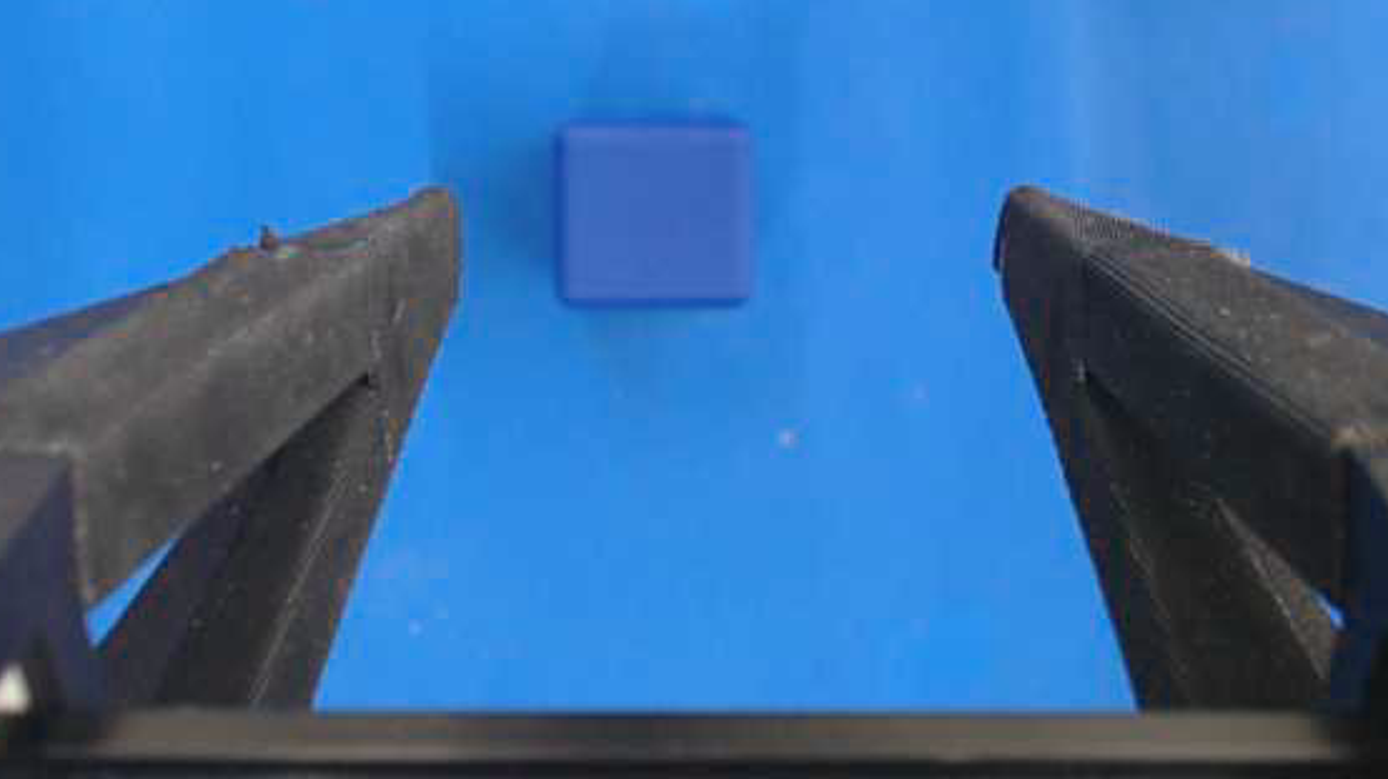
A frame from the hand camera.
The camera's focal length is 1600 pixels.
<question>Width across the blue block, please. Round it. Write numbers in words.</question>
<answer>Four centimetres</answer>
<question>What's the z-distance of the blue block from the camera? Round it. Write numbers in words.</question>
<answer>Thirty-one centimetres</answer>
